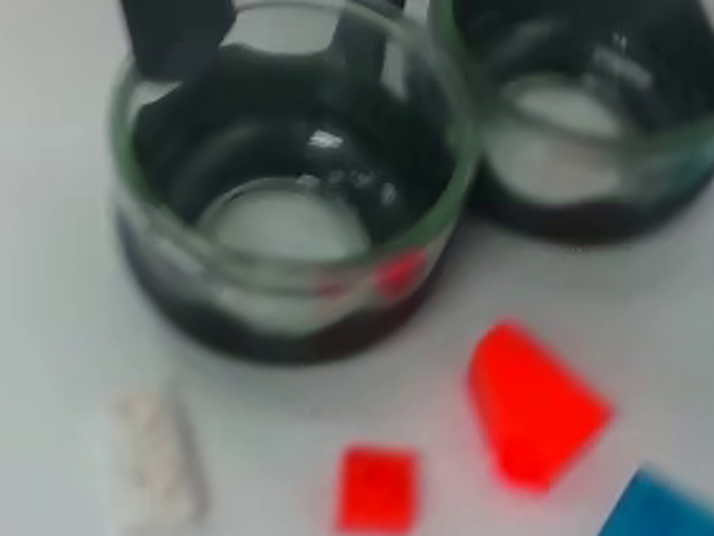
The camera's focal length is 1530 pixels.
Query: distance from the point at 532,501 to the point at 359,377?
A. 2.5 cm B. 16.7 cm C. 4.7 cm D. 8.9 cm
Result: C
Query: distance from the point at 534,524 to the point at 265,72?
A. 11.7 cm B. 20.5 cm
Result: A
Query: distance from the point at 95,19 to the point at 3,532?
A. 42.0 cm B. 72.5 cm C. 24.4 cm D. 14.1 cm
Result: D
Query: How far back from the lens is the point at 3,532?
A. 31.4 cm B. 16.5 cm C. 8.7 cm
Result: A
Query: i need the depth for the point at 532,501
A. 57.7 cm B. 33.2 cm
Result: B
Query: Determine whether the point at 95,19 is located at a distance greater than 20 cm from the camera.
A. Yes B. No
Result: A
